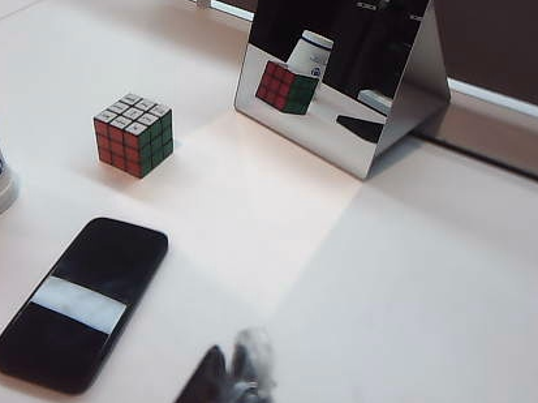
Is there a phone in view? Yes.
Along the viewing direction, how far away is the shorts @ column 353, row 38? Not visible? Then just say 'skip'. skip
